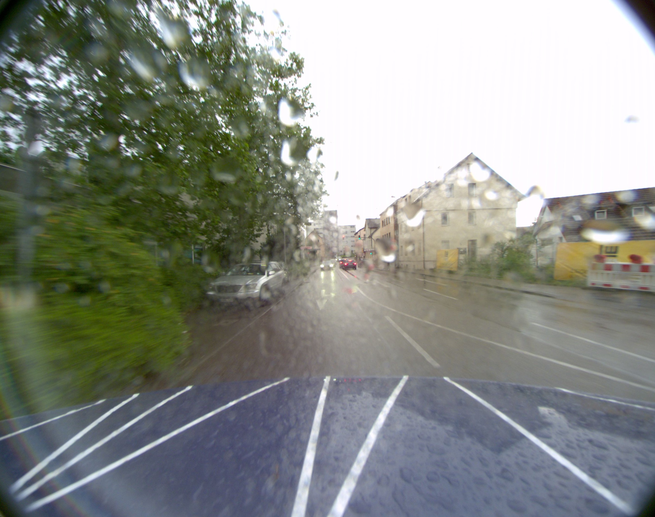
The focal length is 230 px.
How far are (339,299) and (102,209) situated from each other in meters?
7.84

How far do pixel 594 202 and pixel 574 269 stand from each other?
2862 cm

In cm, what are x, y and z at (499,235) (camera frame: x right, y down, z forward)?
(1736, -257, 2339)

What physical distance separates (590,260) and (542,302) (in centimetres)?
416

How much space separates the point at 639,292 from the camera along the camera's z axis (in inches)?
310

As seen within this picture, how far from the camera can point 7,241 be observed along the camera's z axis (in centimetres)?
235

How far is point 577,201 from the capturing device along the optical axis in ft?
94.0

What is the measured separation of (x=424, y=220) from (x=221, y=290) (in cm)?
2148

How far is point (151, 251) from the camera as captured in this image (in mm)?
5946

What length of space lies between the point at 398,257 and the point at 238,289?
2754 cm

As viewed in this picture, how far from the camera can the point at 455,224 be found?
23.4 m

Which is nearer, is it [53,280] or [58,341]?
[58,341]

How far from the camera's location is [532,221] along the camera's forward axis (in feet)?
135

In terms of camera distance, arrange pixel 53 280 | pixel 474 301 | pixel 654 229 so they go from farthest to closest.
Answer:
pixel 474 301, pixel 654 229, pixel 53 280

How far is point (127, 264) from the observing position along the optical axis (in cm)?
321

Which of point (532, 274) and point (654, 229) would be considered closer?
point (532, 274)

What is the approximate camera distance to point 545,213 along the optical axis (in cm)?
3131

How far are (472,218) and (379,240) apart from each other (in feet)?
66.6

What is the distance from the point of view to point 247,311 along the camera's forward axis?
8.23 meters

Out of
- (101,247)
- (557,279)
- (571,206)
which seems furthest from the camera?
(571,206)

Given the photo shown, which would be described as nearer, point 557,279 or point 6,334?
point 6,334

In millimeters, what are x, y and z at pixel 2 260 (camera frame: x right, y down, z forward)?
(-3952, -6, 2789)

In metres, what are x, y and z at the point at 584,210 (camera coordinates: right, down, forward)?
(30.66, -6.09, 27.61)
